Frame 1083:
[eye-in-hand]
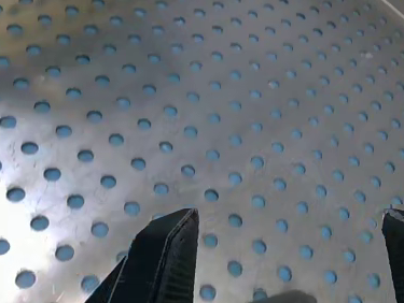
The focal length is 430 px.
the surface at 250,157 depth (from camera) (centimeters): 19.7
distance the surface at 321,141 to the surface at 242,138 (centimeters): 4.3
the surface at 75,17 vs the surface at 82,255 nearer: surface at 82,255
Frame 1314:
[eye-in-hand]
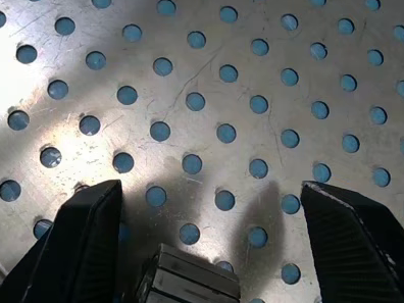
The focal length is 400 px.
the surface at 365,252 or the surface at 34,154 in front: surface at 365,252
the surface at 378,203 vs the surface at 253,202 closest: surface at 378,203
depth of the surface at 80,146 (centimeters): 11.3
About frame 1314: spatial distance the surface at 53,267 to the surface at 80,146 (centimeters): 5.4
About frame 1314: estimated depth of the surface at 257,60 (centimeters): 13.5
